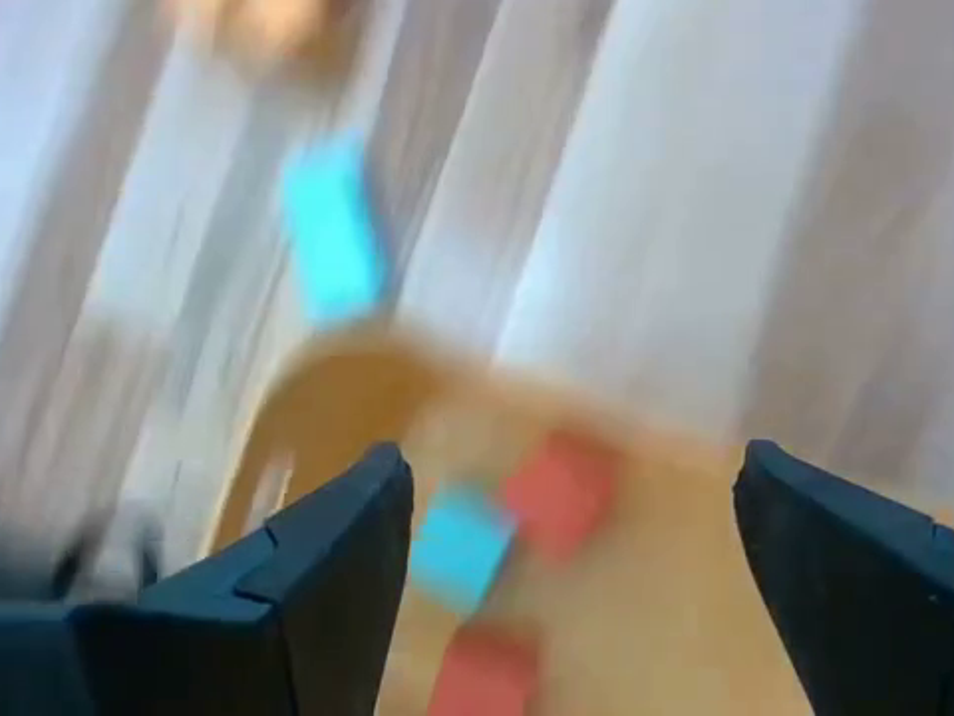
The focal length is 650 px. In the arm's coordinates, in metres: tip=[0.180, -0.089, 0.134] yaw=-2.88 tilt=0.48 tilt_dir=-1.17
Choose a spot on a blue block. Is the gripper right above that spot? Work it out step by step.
Blue block: pixel (470, 528)
Spot straight below the gripper: (567, 458)
Offset right in the picture ≈ -0.035 m
Offset up in the picture ≈ -0.025 m
Picture right, in the arm's axes = (cos(yaw), sin(yaw)) = (cos(-2.88), sin(-2.88)) = (-0.966, -0.259)
Picture up, in the arm's axes = (-sin(yaw), cos(yaw)) = (0.259, -0.966)
Move = offset right · picture right + offset up · picture up = -0.035 · (-0.966, -0.259) + (-0.025) · (0.259, -0.966) = (0.027, 0.033) m
Goal = tip + move = (0.180, -0.089) + (0.027, 0.033) = (0.207, -0.056) m
Distance to move = √(0.027² + 0.033²) = 0.043 m
Lined up (within 0.02 m)? 0.043 ≥ 0.02, so no
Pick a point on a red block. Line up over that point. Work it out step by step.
Red block: pixel (557, 494)
Spot straight below the gripper: (567, 458)
Offset right in the picture ≈ -0.003 m
Offset up in the picture ≈ -0.012 m
Picture right, in the arm's axes = (cos(yaw), sin(yaw)) = (cos(-2.88), sin(-2.88)) = (-0.966, -0.259)
Picture up, in the arm's axes = (-sin(yaw), cos(yaw)) = (0.259, -0.966)
Move = offset right · picture right + offset up · picture up = -0.003 · (-0.966, -0.259) + (-0.012) · (0.259, -0.966) = (0.000, 0.012) m
Goal = tip + move = (0.180, -0.089) + (0.000, 0.012) = (0.180, -0.077) m
Distance to move = √(0.000² + 0.012²) = 0.012 m
Lined up before the move (within 0.02 m)? 0.012 < 0.02, so yes
